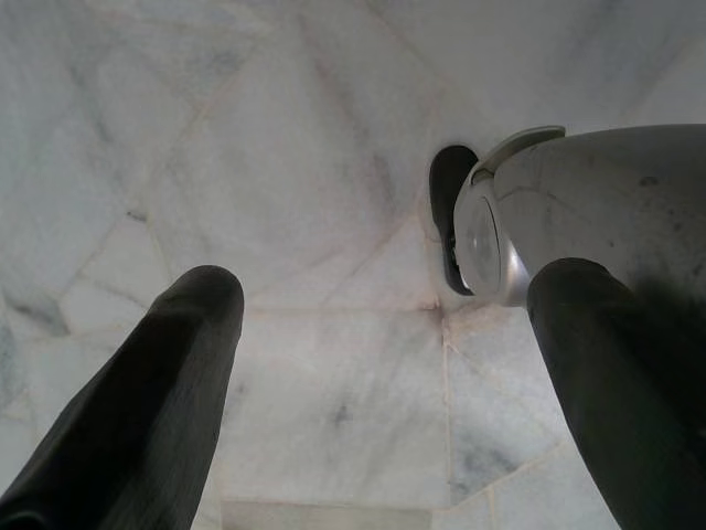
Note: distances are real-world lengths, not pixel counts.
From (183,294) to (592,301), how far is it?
0.07 metres

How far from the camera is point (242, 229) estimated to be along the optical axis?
60.3cm

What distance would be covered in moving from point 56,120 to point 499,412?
2.342 ft

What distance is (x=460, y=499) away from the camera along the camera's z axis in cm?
63.3

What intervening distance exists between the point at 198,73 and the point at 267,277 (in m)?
0.28

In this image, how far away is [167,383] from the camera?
0.06m

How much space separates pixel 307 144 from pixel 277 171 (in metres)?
0.05

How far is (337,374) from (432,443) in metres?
0.16

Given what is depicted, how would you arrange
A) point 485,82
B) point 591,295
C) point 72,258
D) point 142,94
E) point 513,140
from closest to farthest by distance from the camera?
1. point 591,295
2. point 513,140
3. point 485,82
4. point 142,94
5. point 72,258

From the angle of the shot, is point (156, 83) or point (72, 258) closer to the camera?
point (156, 83)

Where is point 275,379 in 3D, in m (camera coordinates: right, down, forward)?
(-0.114, 0.162, 0.637)

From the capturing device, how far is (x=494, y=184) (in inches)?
9.96

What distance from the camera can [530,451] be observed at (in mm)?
612

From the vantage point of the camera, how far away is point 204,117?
0.58 meters

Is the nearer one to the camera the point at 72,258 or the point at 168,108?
the point at 168,108

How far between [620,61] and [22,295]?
853mm

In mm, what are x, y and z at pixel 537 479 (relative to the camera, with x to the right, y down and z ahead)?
(250, 296, 616)

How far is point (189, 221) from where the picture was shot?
608mm

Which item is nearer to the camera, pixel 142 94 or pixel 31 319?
pixel 142 94

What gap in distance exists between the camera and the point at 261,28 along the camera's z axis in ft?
1.81

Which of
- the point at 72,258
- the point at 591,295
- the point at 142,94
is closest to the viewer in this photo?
the point at 591,295

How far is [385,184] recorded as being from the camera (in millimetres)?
571

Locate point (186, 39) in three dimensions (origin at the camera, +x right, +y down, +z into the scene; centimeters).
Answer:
(-21.3, -28.4, 56.3)
